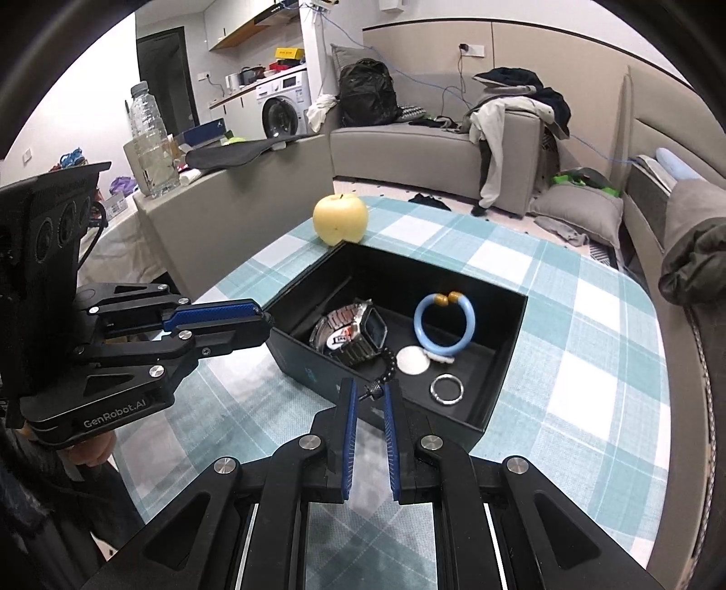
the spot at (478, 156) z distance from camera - 102.9 centimetres
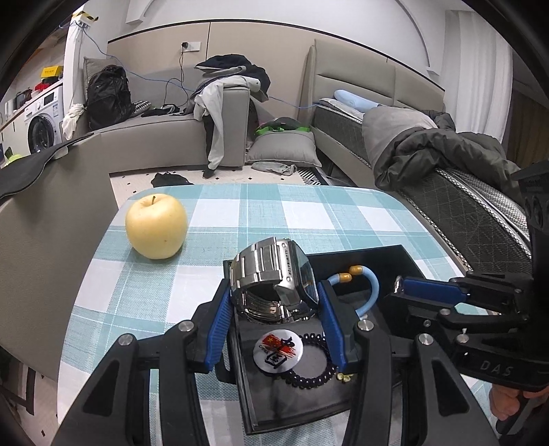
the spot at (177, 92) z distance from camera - 121.7 centimetres
